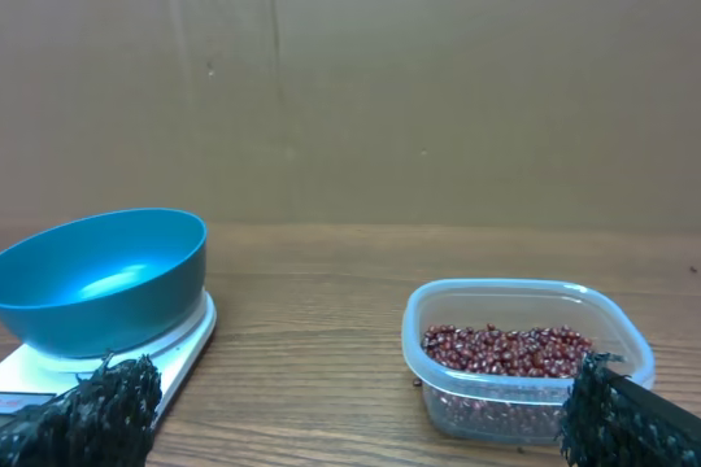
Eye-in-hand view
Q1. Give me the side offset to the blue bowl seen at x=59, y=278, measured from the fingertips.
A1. left 28.7 centimetres

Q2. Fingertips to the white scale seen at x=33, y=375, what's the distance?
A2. 36.2 centimetres

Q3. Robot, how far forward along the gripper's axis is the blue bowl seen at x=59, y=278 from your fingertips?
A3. 25.7 centimetres

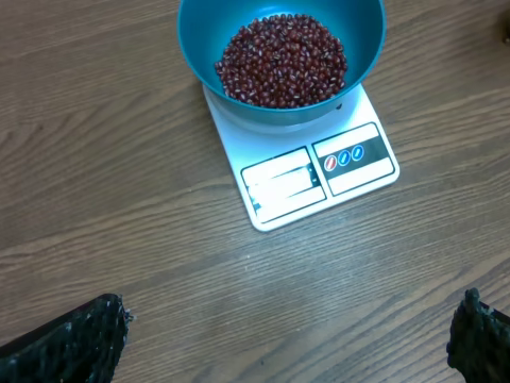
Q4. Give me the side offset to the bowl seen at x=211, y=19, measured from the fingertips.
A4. left 7.5 centimetres

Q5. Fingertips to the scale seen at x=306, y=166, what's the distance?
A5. 24.2 centimetres

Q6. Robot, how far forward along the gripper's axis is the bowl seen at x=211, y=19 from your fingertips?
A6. 27.6 centimetres

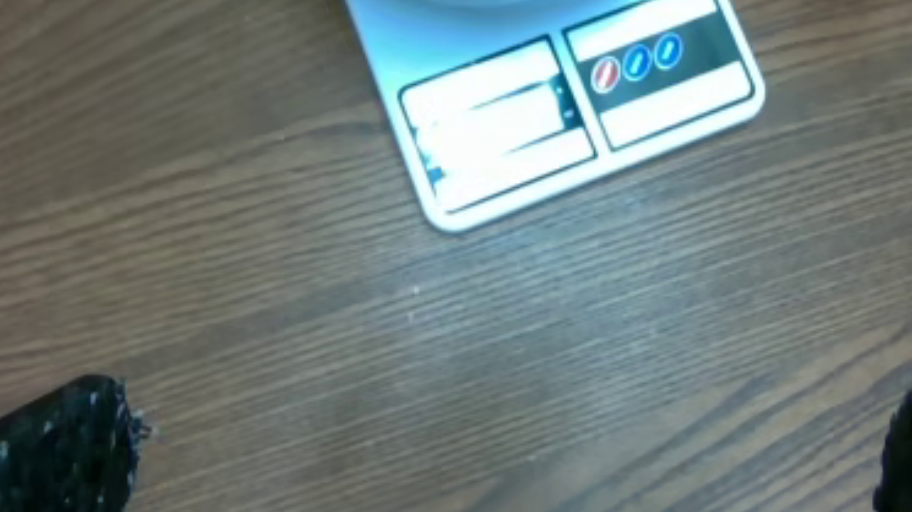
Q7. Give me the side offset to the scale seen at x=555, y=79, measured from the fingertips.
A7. right 1.3 centimetres

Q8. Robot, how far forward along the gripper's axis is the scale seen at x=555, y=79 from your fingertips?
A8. 23.7 centimetres

